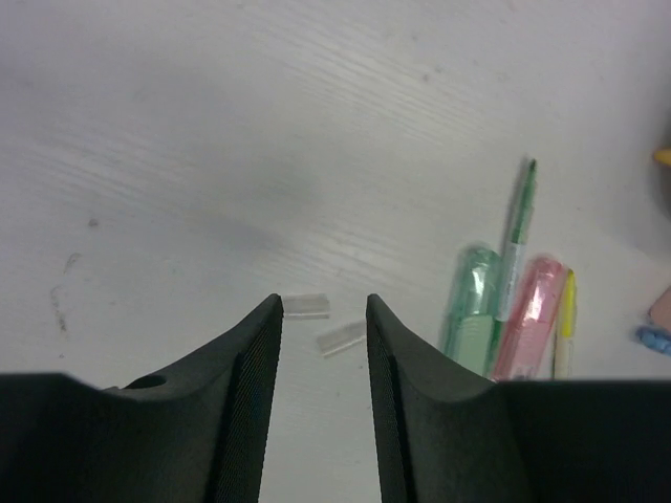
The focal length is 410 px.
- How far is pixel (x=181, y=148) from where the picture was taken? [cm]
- About 18.0 cm
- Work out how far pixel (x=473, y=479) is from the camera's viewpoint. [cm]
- About 4.3 cm
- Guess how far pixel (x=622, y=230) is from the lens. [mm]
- About 243 mm
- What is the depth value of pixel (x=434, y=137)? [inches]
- About 7.9 in
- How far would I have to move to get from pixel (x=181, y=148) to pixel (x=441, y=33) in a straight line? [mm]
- About 128 mm
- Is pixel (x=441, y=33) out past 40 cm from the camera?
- No
